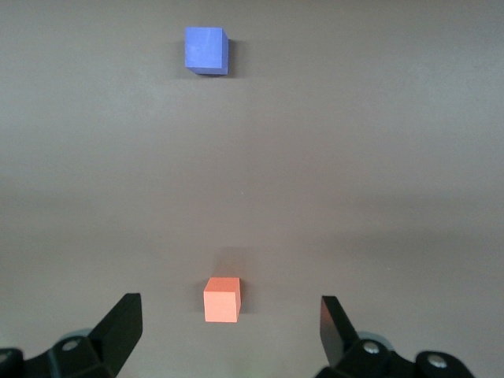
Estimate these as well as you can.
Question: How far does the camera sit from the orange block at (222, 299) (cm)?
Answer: Approximately 56.8 centimetres.

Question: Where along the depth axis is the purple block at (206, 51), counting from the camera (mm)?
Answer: Approximately 478 millimetres.

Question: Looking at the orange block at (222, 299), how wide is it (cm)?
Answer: Approximately 7.0 centimetres.

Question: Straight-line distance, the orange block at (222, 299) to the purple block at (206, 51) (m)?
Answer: Approximately 0.432 metres.

